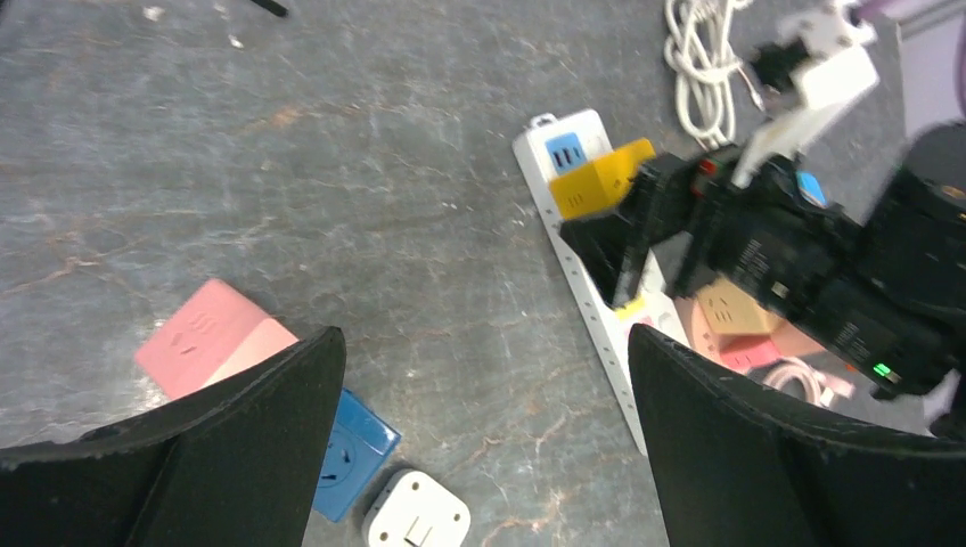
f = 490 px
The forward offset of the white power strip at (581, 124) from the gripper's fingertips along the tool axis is 27.6 centimetres.
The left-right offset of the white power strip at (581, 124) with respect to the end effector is 7.9 centimetres to the right.
